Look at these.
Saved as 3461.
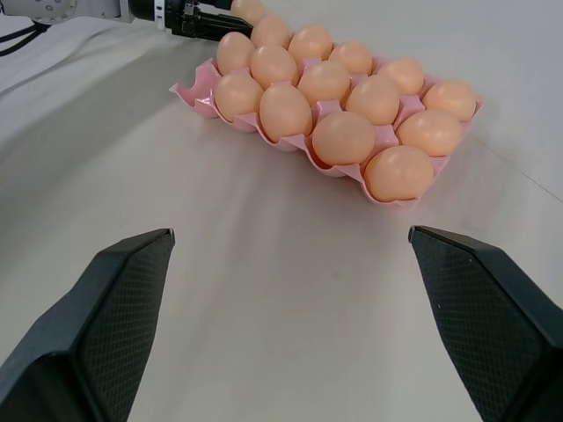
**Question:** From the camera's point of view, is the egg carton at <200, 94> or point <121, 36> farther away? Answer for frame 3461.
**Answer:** Point <121, 36>.

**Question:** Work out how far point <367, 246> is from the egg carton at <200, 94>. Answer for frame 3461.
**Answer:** 7.6 inches.

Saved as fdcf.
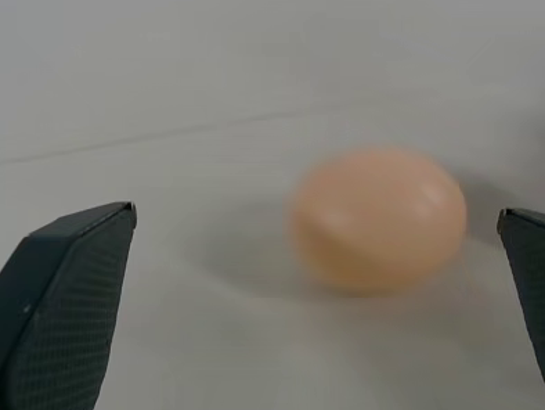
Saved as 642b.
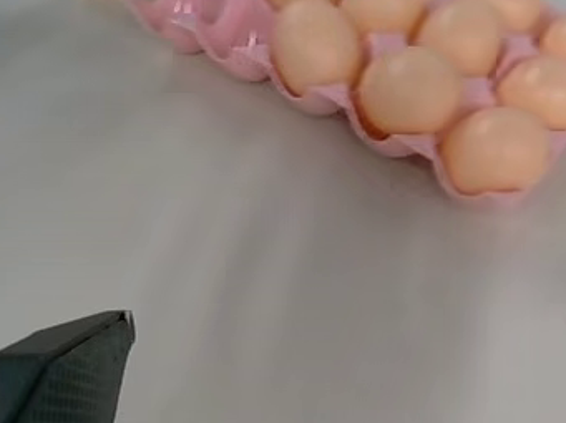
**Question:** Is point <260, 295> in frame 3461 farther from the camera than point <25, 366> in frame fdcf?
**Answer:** Yes.

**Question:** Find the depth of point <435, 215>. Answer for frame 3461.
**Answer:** 9.4 inches.

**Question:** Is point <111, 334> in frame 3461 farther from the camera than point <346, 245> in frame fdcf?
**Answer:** No.

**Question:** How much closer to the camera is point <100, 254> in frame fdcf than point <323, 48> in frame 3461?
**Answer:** 8.7 inches.

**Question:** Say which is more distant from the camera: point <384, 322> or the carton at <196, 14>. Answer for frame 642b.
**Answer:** The carton at <196, 14>.

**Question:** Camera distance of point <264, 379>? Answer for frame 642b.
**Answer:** 8.8 inches.

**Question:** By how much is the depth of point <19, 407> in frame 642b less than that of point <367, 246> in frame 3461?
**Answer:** 6.3 inches.

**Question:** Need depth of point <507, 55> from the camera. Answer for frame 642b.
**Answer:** 11.9 inches.

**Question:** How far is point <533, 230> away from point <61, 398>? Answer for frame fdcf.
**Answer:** 3.0 inches.

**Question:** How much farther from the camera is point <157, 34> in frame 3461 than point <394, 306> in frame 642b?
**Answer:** 6.0 inches.

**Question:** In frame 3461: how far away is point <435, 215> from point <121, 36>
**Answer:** 15.3 inches.

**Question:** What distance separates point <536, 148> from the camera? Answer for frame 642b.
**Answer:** 9.9 inches.

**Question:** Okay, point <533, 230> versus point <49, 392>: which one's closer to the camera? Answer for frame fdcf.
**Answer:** Point <49, 392>.

